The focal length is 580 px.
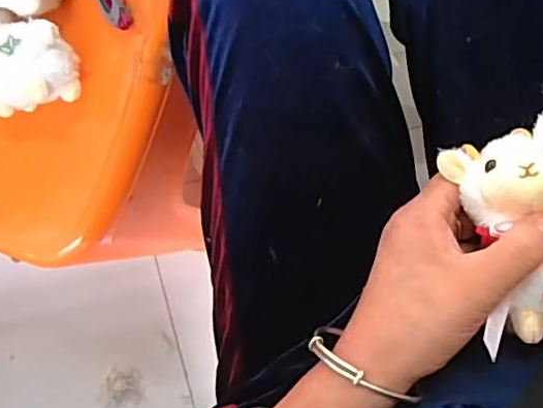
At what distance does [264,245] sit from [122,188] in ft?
0.647

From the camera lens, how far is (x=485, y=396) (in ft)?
0.967

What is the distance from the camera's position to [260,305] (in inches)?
14.19

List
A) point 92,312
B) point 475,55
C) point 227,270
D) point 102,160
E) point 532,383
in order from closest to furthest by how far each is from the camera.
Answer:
point 532,383 < point 475,55 < point 227,270 < point 102,160 < point 92,312

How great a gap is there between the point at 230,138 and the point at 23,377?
0.714m

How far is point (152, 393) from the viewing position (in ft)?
2.822

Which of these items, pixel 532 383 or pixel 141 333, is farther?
pixel 141 333

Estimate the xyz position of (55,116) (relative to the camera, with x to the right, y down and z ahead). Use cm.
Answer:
(-17.9, -7.3, 50.8)

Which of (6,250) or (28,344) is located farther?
(28,344)

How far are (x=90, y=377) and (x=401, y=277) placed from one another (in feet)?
2.239

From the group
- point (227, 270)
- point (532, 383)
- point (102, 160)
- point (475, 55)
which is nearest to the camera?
point (532, 383)

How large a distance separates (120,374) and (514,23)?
2.391 ft

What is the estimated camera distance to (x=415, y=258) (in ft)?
0.946

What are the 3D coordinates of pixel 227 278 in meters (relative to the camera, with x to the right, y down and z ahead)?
(-0.027, 0.047, 0.376)

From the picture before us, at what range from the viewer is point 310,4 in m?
0.328

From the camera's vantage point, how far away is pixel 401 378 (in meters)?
0.282

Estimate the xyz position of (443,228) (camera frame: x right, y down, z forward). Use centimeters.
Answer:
(9.0, 1.3, 29.7)

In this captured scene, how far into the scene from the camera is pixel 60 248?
1.707 feet

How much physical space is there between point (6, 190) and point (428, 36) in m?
0.377

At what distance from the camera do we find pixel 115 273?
31.93 inches

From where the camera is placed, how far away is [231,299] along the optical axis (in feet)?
1.236

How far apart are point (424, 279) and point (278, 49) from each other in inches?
5.98

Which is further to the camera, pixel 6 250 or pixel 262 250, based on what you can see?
pixel 6 250
